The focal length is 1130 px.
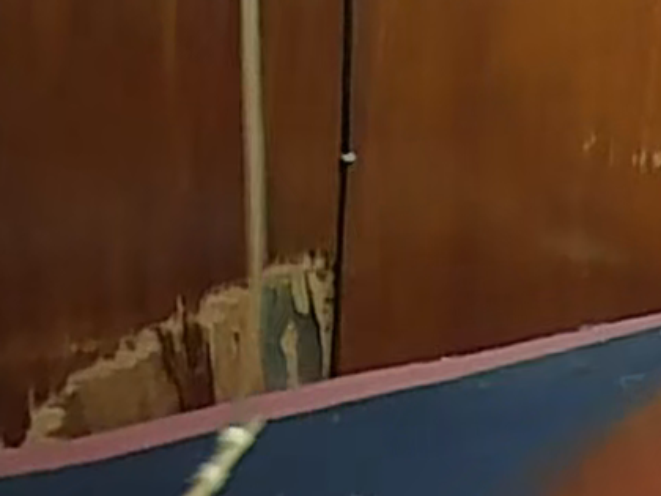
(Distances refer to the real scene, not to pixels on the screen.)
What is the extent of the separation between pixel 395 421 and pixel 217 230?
231mm

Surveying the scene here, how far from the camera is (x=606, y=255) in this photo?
1287mm

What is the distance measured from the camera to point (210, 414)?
91.8 centimetres

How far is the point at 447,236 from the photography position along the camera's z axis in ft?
3.969

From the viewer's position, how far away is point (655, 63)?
1.140 metres

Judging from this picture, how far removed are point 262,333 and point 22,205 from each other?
0.217 metres

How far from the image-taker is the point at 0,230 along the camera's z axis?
0.933 meters

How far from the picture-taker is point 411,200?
45.75 inches

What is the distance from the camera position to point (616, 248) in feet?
4.232

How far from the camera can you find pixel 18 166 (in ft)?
2.994

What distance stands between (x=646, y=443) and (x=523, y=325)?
1000mm

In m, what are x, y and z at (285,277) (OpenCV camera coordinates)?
(-0.036, 0.024, 0.950)

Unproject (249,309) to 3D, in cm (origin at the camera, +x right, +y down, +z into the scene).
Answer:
(-6.5, 4.9, 94.4)

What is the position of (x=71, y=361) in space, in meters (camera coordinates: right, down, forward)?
(-0.192, 0.083, 0.878)

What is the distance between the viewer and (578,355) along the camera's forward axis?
1.063 meters

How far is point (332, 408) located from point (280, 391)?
0.183ft
